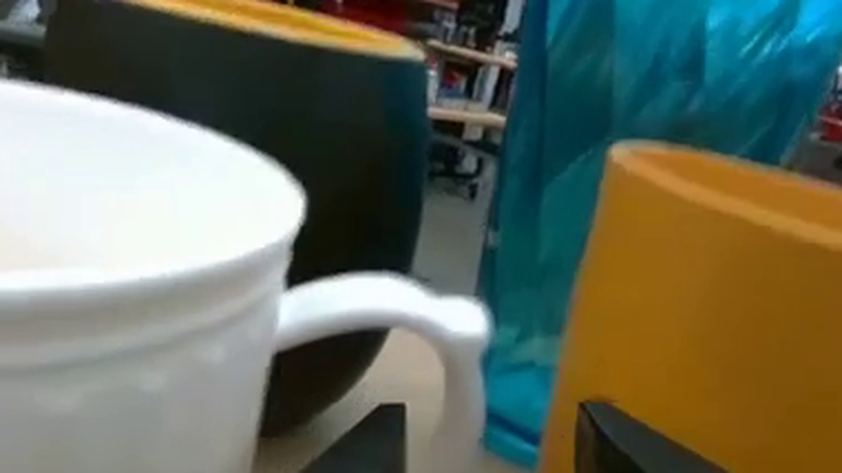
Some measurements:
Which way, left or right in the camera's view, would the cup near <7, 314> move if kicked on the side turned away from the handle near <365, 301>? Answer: right
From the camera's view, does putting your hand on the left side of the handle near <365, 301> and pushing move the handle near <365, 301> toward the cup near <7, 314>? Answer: no
